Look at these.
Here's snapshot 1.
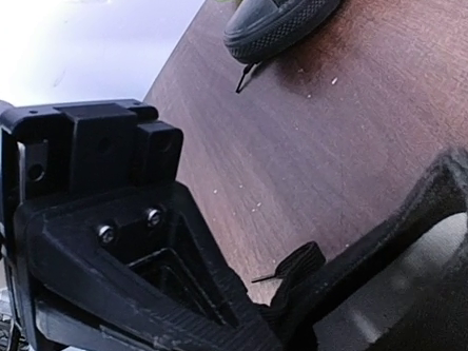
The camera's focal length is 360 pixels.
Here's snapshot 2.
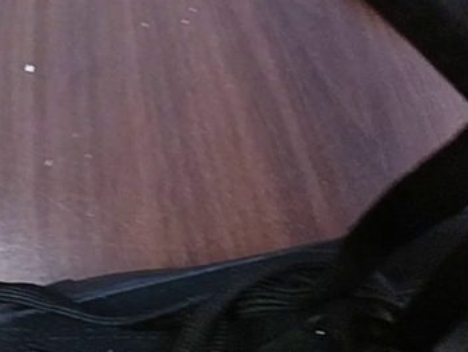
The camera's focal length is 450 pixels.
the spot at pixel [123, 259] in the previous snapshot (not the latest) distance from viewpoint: 11.3 cm
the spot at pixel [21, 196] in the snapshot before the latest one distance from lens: 10.2 cm
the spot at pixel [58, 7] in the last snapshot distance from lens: 20.8 cm
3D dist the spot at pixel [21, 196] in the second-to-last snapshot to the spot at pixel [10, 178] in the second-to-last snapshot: 0.7 cm
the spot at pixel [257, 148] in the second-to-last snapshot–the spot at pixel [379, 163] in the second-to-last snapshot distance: 10.7 cm
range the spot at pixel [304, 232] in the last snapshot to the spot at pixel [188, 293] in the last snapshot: 6.5 cm
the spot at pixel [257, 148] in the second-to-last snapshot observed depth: 26.0 cm
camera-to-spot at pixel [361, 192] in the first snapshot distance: 17.4 cm
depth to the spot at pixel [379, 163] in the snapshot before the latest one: 17.0 cm
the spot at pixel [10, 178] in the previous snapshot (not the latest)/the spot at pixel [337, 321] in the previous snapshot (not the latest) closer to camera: the spot at pixel [10, 178] in the previous snapshot (not the latest)
